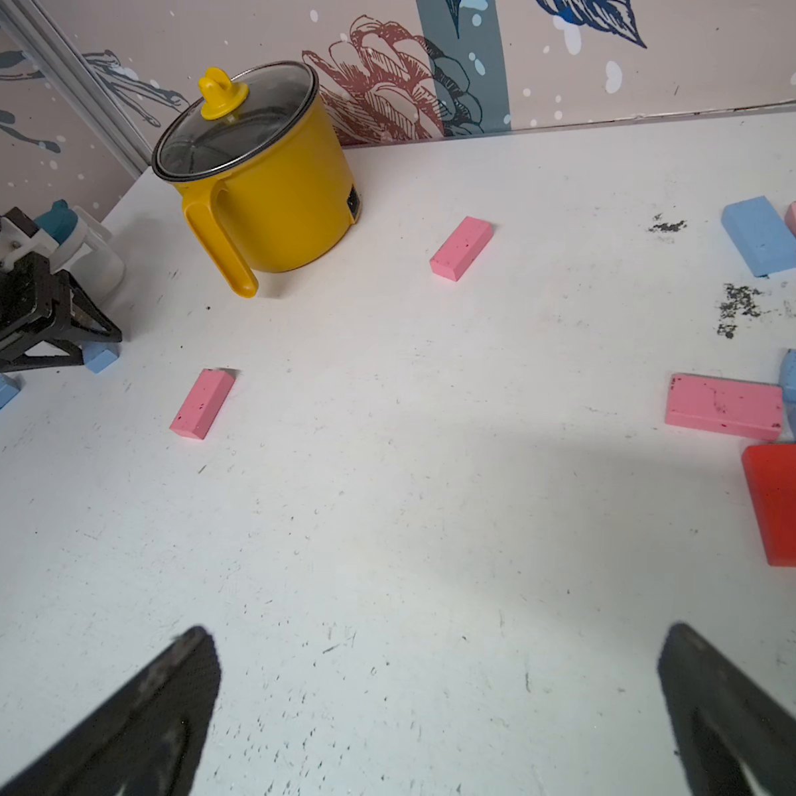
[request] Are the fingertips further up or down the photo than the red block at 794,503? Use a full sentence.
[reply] The fingertips are further down in the photo.
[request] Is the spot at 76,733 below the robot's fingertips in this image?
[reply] Yes.
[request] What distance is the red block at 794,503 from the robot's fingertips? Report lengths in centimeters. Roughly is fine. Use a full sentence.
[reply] The red block at 794,503 is located 24 cm from the end effector's fingertips.
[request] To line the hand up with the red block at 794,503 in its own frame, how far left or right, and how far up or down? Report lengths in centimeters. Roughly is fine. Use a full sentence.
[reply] To center the red block at 794,503 on the tool axis, the gripper moves 19 cm right and 7 cm down.
